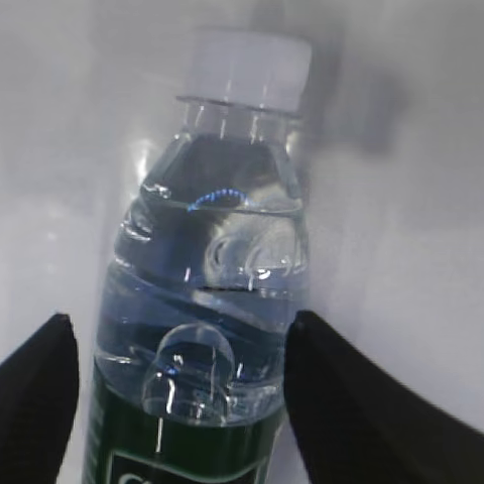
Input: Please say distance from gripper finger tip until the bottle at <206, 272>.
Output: 0.015 meters
